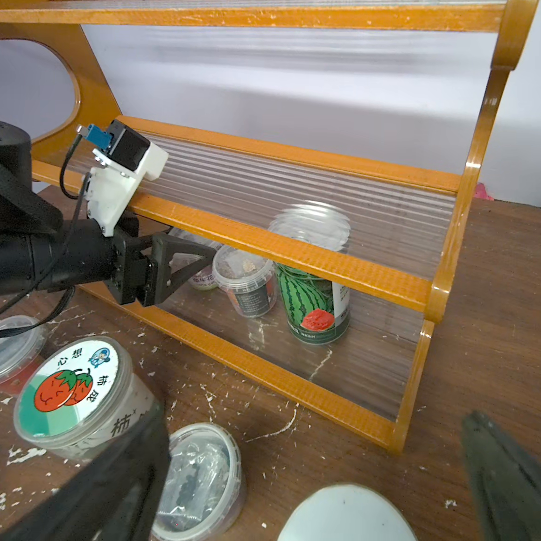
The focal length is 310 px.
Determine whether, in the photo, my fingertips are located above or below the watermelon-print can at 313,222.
below
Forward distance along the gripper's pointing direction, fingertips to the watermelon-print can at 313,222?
7.4 inches
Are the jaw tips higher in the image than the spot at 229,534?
yes
